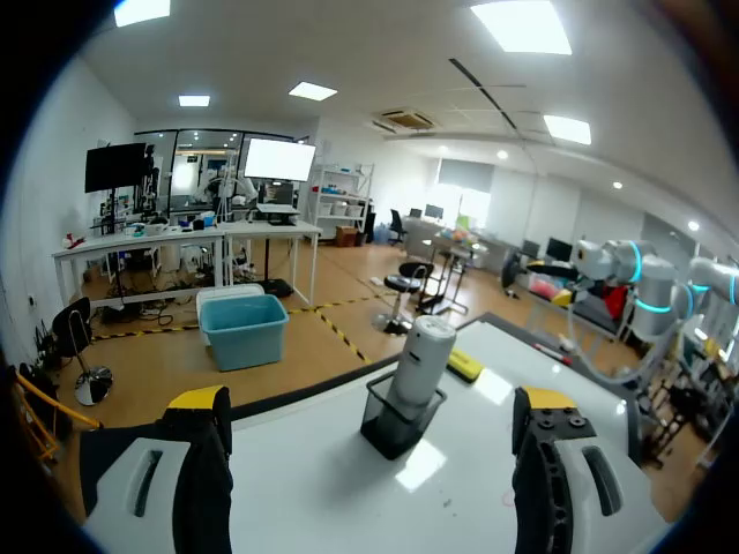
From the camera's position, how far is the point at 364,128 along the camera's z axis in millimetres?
4495

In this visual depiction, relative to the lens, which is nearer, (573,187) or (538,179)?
(573,187)

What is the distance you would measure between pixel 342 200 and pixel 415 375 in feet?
16.423

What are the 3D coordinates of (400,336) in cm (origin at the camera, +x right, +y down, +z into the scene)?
(21.5, 44.1, 207.6)

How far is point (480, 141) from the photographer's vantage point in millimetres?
3469

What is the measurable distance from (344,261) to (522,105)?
339.0 cm

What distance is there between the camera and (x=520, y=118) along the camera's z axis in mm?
2234

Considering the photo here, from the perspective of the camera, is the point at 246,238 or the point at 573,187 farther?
the point at 573,187

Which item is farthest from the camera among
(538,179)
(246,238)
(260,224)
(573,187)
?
(538,179)

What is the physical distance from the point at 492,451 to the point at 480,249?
2.418 m

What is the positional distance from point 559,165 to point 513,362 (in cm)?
435.9

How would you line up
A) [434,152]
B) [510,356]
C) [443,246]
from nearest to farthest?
[510,356] → [443,246] → [434,152]

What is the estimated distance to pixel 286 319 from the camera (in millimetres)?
1373

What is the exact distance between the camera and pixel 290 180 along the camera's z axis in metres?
2.019

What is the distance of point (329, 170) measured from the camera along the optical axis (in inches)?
168.80

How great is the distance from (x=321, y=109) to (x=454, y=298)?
3.917 metres

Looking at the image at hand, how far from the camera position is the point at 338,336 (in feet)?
6.204

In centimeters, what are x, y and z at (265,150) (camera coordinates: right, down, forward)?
(-94.1, -115.4, 170.8)

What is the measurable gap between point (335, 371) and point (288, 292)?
44.32 inches

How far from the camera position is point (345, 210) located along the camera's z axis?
15.668 ft

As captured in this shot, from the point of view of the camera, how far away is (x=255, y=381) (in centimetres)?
125.5

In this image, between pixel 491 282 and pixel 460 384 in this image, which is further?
pixel 491 282

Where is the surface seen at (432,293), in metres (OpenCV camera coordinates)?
(0.675, 0.098, 2.837)
